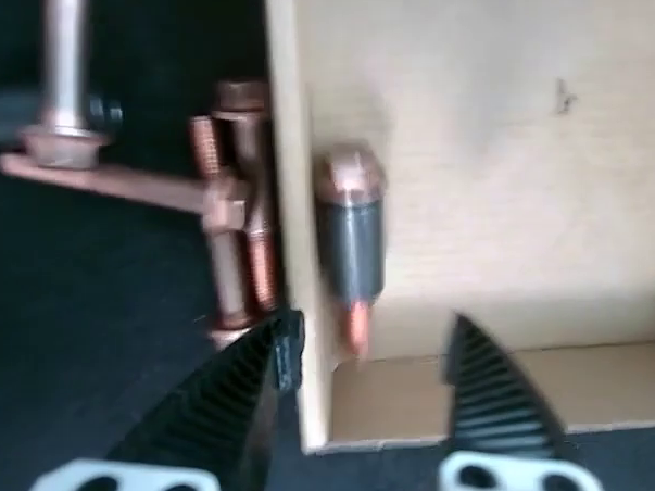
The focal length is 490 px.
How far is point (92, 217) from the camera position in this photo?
0.172 meters

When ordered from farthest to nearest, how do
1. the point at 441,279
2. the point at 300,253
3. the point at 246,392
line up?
1. the point at 441,279
2. the point at 300,253
3. the point at 246,392

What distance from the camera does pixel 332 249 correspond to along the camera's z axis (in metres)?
0.165

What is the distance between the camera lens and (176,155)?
16.7cm

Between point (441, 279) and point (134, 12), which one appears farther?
point (441, 279)

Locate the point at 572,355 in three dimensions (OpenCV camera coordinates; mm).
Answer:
(101, 45, 204)

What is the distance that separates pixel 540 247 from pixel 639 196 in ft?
0.134

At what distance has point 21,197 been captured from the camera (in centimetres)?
16.9

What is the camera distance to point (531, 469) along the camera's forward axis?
0.255ft

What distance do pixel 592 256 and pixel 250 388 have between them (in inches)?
6.04

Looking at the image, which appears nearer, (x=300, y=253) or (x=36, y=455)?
(x=300, y=253)

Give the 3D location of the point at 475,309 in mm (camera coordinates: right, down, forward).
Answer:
(59, 25, 196)

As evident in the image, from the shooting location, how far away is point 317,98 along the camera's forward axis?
16.3 centimetres

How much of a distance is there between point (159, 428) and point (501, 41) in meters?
0.150

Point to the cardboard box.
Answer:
[507,152]

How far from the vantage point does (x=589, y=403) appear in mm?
182

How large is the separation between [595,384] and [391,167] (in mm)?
115

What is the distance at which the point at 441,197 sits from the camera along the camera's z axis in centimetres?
17.9
